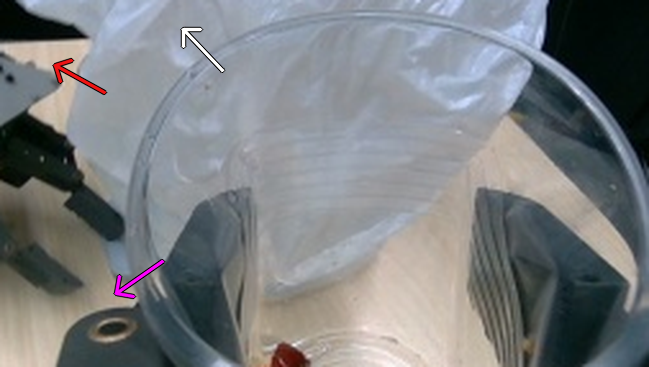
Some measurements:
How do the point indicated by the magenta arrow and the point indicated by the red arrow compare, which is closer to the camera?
The point indicated by the magenta arrow.
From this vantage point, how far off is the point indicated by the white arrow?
Roughly 21.3 centimetres.
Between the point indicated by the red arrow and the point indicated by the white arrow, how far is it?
The distance is about 35.3 centimetres.
